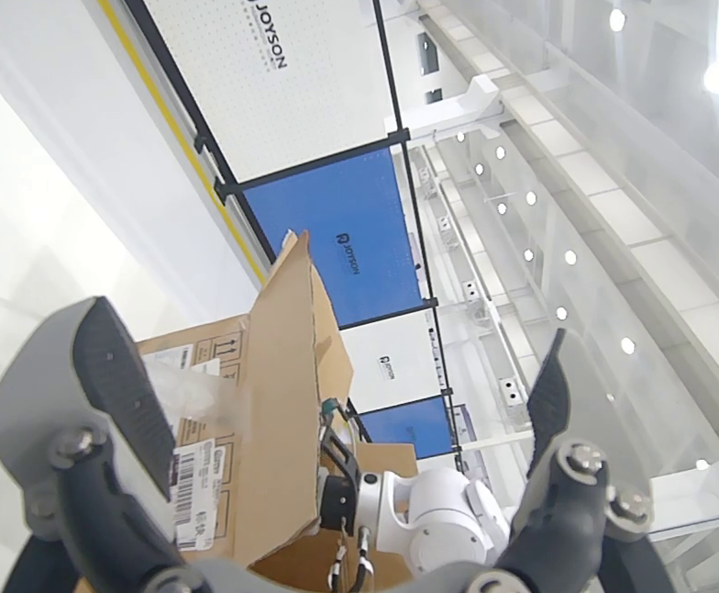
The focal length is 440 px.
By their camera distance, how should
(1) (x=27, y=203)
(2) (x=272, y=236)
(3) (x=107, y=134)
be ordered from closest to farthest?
(1) (x=27, y=203), (3) (x=107, y=134), (2) (x=272, y=236)

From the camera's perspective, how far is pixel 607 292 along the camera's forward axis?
5.649m

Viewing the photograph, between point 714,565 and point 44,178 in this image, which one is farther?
point 714,565

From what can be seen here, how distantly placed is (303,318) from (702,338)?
5.380 meters

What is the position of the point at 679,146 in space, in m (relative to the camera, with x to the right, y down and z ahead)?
(3.365, -1.583, 4.688)

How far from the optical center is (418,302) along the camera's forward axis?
3485mm

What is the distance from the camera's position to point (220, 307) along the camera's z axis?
2.303 metres

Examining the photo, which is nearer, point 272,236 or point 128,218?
point 128,218

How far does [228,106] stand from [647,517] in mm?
2571

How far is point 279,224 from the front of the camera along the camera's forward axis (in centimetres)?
285.6

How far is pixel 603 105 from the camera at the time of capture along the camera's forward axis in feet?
18.040

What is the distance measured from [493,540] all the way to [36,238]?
0.542 m

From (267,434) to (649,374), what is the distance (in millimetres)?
6040

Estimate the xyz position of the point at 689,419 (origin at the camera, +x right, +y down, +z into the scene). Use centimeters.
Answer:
(354.0, 132.9, 470.5)

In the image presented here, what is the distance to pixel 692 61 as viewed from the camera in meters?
4.234

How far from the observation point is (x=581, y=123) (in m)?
5.928

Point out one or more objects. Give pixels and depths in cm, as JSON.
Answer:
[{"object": "box", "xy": [288, 367], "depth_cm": 31.1}]

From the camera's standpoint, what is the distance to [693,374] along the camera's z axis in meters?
4.703
